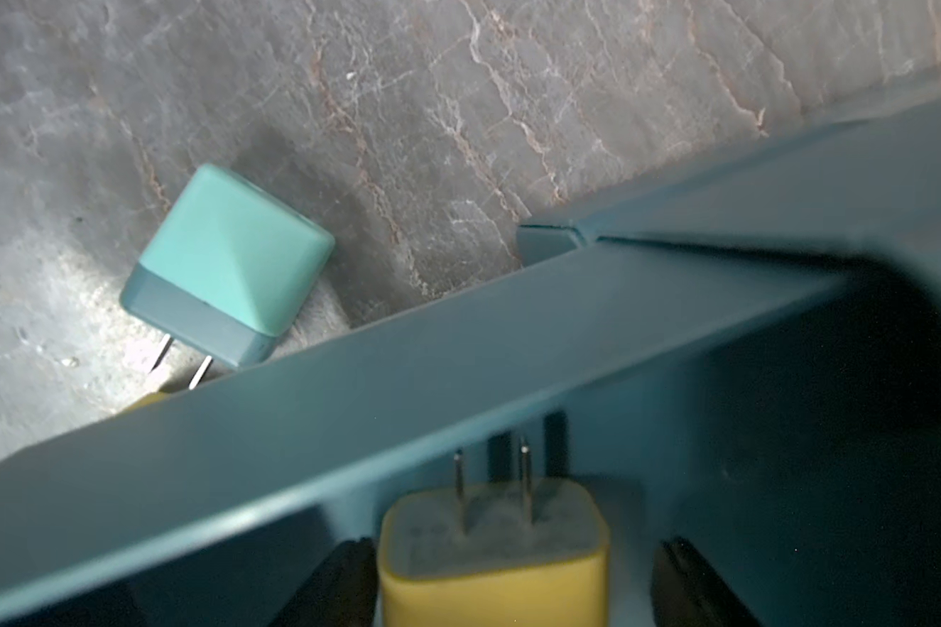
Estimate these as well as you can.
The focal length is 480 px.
Query: To bring the yellow plug seen at <492, 564> horizontally closer to the teal plug seen at <231, 262>, is moving it leftward in the image the wrong way?
Result: No
Query: Sliding the teal plug seen at <231, 262> straight sideways in the image until it meets the yellow plug seen at <492, 564>, which direction would it travel: right or left?
Result: Right
Query: For a loop over y counting up from 0 in top-left-origin pixel coordinates, which is reached first, the yellow plug seen at <492, 564> or the teal plug seen at <231, 262>?
Result: The teal plug
